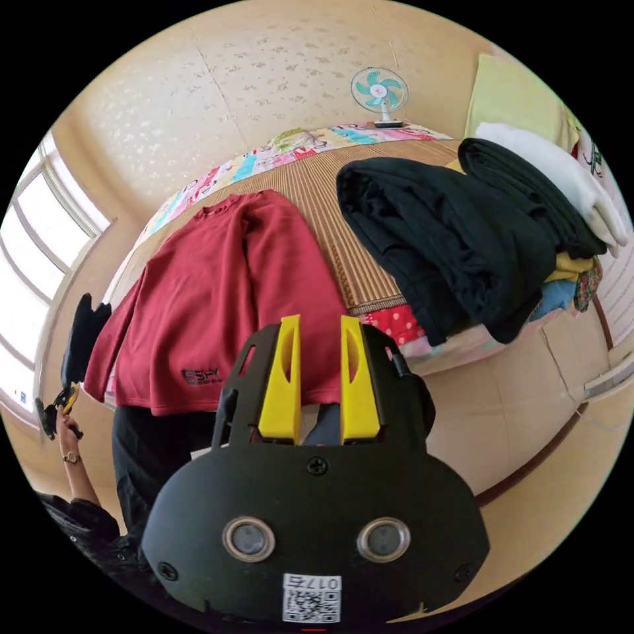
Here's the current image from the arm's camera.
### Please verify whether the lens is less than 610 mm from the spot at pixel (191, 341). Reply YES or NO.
YES.

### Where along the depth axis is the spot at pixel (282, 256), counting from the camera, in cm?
About 28.6 cm.

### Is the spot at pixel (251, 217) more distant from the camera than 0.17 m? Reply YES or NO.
YES.

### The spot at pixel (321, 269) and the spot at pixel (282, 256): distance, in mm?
About 70 mm.

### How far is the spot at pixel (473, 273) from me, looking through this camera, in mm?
About 139 mm.

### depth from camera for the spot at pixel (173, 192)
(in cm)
About 116.4 cm.

